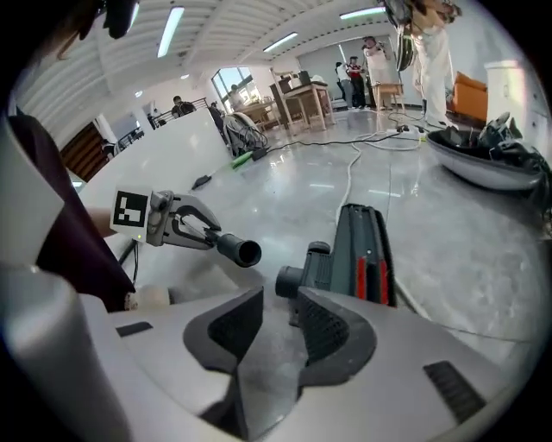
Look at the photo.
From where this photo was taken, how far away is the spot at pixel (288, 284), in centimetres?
Depth: 13.9 centimetres.
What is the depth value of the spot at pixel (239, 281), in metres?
Its depth is about 0.220 metres.
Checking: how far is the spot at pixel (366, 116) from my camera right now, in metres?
Around 1.129 metres.
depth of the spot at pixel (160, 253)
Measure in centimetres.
Around 40.1 centimetres.
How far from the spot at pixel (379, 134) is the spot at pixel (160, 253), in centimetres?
That's roughly 120.8 centimetres.
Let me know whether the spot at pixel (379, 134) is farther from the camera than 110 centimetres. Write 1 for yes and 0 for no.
0
